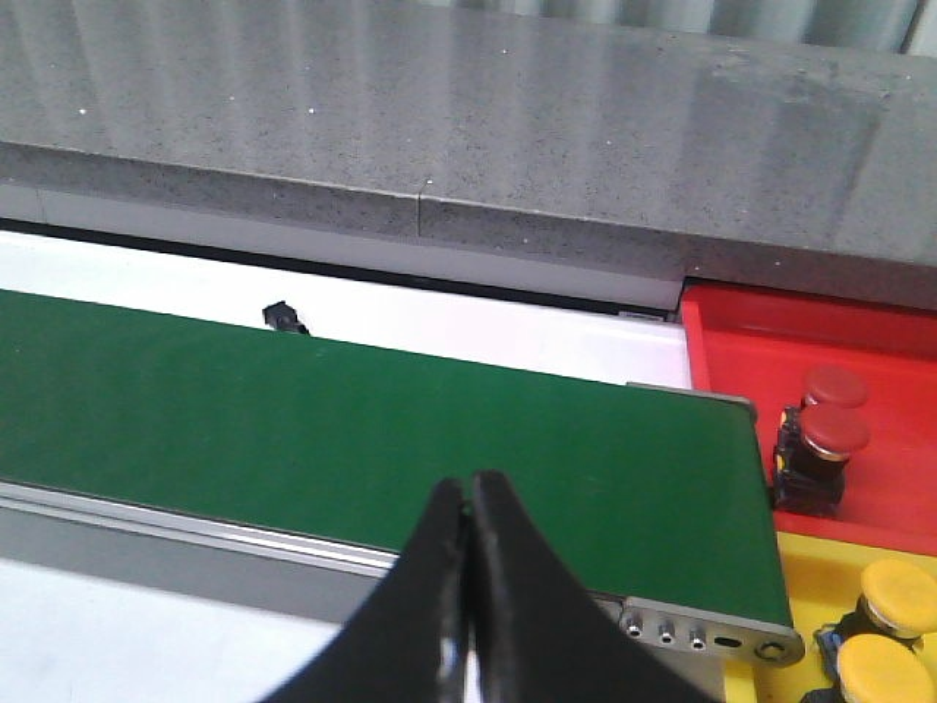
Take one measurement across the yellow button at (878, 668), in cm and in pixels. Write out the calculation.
Real size: about 3.7 cm
Opposite edges: (838, 668), (924, 668)
Size in the image = 924 - 838 = 86 px
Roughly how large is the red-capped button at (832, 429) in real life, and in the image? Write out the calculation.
Real size: about 3.7 cm
Opposite edges: (801, 429), (867, 429)
Size in the image = 867 - 801 = 66 px
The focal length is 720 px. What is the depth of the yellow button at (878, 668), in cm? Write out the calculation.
Distance = focal length * real size / size in the image = 720 * 3.7 / 86 = 31.0 cm
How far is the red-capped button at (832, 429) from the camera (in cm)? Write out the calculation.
Distance = focal length * real size / size in the image = 720 * 3.7 / 66 = 40.4 cm
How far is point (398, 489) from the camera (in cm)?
37.5
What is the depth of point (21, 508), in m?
0.371
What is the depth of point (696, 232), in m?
0.561
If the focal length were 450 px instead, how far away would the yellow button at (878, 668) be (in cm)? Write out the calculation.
Distance = focal length * real size / size in the image = 450 * 3.7 / 86 = 19.4 cm
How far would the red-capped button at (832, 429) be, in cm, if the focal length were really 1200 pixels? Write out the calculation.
Distance = focal length * real size / size in the image = 1200 * 3.7 / 66 = 67.3 cm
